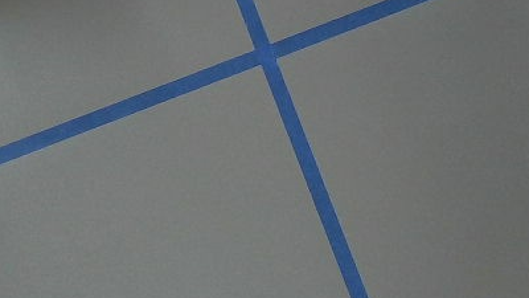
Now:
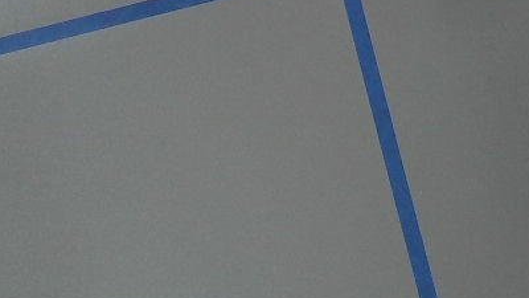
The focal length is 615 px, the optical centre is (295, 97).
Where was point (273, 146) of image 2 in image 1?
[220, 240]
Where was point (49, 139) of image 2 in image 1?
[3, 261]
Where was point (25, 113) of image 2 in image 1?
out of view
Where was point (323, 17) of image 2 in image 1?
[254, 111]
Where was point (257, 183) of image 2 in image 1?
[209, 278]
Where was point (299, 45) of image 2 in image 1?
[234, 140]
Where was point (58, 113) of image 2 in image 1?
[9, 234]
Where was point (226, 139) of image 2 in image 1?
[175, 239]
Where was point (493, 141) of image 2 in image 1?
[429, 208]
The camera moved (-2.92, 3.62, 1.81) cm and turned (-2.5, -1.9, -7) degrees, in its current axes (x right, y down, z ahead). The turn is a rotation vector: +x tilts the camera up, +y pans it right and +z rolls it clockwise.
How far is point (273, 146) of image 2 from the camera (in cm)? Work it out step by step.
In image 1: (220, 240)
Lens distortion: small
Without the rotation = (220, 240) rotated by (2.5, 1.9, 7) degrees = (226, 203)
Shift in y = 203 − 146 = 57 px
Pixels from centre = 203 − 97 = 106 px
Depth = (focal length × move down − pixels from centre × move ahead) ÷ shift = (615 × 3.62 − 106 × 1.81) ÷ 57 = (2226.3 − 191.86) ÷ 57 = 2034.44 ÷ 57 = 35.7 cm
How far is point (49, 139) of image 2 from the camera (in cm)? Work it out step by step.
In image 1: (3, 261)
Lens distortion: small
Without the rotation = (3, 261) rotated by (2.5, 1.9, 7) degrees = (14, 196)
Shift in y = 196 − 139 = 57 px
Pixels from centre = 196 − 97 = 99 px
Depth = (focal length × move down − pixels from centre × move ahead) ÷ shift = (615 × 3.62 − 99 × 1.81) ÷ 57 = (2226.3 − 179.19) ÷ 57 = 2047.11 ÷ 57 = 35.9 cm
